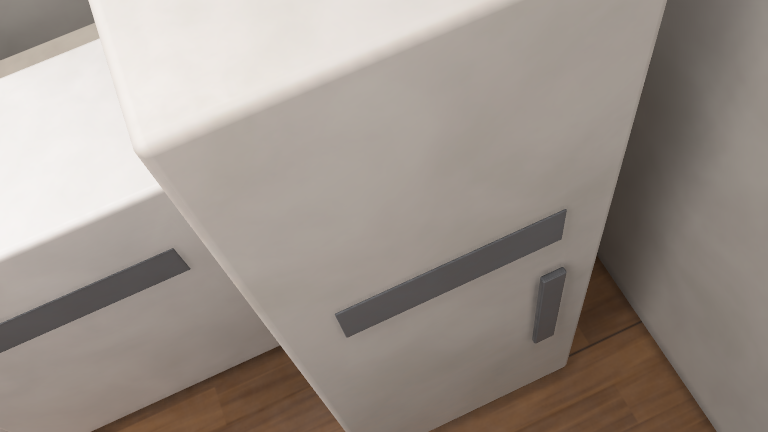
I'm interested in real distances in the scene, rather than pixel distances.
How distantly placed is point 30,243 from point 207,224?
0.833 m

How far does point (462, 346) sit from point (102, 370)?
3.614 ft

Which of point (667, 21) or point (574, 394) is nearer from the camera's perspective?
point (667, 21)

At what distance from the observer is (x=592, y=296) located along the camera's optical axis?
2.443m

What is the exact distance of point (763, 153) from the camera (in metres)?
1.408

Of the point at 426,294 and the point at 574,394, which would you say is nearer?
the point at 426,294

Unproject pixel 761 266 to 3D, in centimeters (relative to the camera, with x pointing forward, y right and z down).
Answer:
(157.9, 83.0, 11.1)

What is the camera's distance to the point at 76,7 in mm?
3043

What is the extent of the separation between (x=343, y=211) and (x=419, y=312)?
1.591 ft

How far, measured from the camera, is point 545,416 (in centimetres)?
226.8

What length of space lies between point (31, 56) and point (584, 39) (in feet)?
7.442

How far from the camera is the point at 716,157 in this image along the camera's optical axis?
1.567 meters

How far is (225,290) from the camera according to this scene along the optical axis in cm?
205.3

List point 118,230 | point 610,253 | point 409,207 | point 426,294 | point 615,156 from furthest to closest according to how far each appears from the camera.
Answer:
point 610,253 → point 118,230 → point 426,294 → point 615,156 → point 409,207

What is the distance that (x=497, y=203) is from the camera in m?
1.235

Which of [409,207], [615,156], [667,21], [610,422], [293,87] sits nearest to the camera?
[293,87]

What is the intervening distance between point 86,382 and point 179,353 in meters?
0.277

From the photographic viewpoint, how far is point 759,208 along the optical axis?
1.496 m

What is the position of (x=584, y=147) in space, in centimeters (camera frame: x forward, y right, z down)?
(120.2, 33.5, -11.5)

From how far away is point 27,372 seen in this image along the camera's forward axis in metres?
1.973

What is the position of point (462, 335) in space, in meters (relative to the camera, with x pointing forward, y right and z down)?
(1.692, 0.185, 0.281)

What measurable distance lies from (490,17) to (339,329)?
73.0cm
